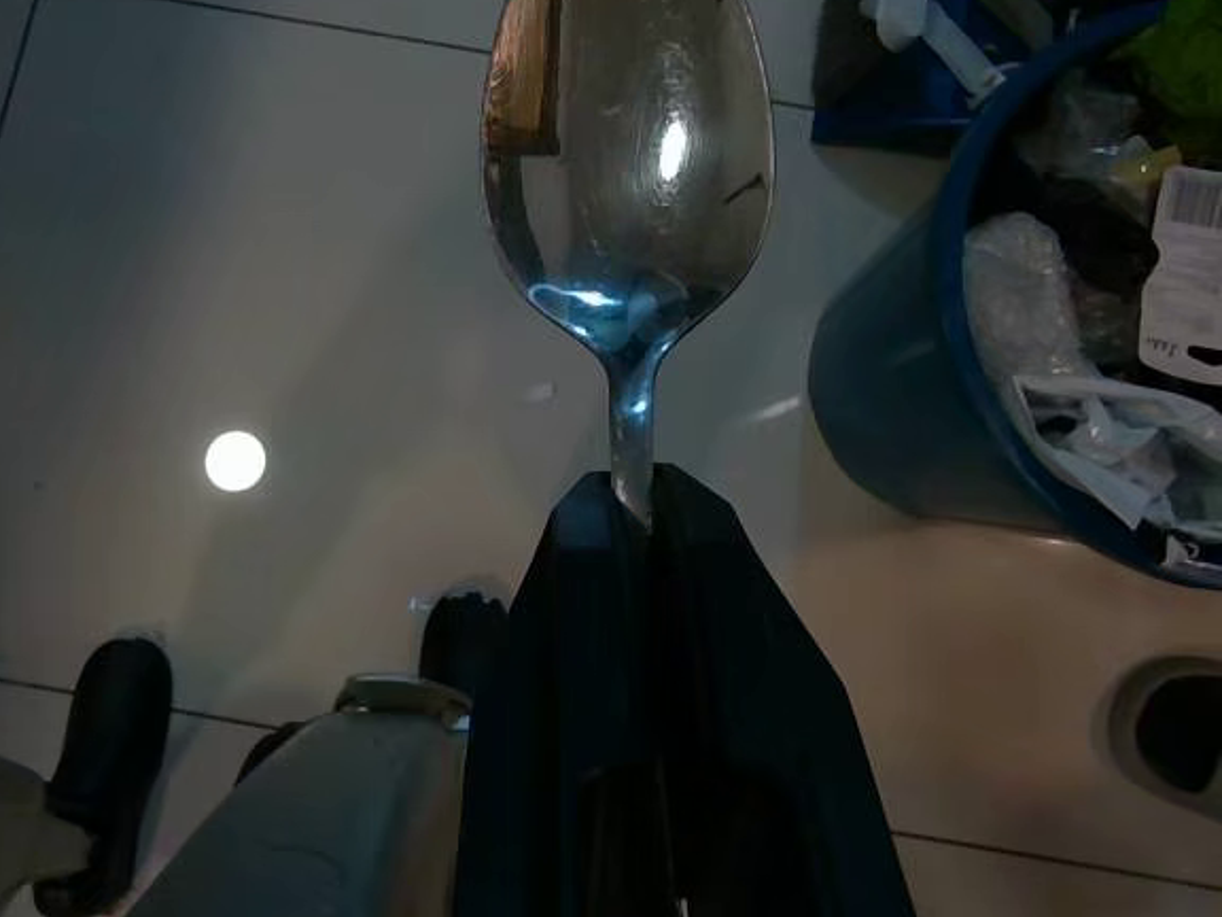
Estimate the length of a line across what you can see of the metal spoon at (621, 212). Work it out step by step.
True size ≈ 3.9 cm
Endpoints: (486, 212), (769, 212)
Size in the image = 769 - 486 = 283 px
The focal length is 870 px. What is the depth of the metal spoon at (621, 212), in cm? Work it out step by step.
Depth = focal length * true size / size in the image = 870 * 3.9 / 283 = 12.0 cm
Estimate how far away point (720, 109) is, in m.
0.113
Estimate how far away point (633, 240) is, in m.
0.113
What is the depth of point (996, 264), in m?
0.439
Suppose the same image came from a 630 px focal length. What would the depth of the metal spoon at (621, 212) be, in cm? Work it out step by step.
Depth = focal length * true size / size in the image = 630 * 3.9 / 283 = 8.7 cm
